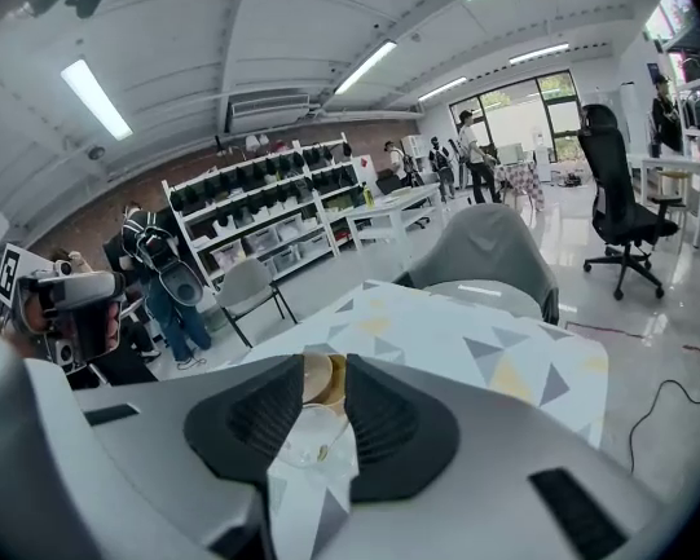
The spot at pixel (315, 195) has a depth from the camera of 280.6cm.
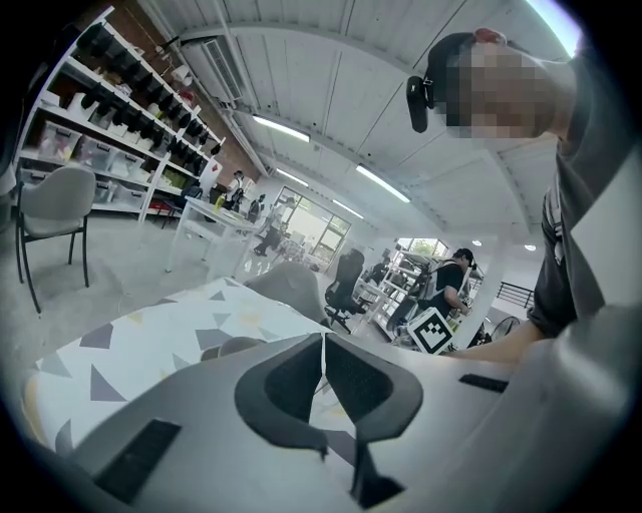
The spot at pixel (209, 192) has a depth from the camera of 275.5cm.
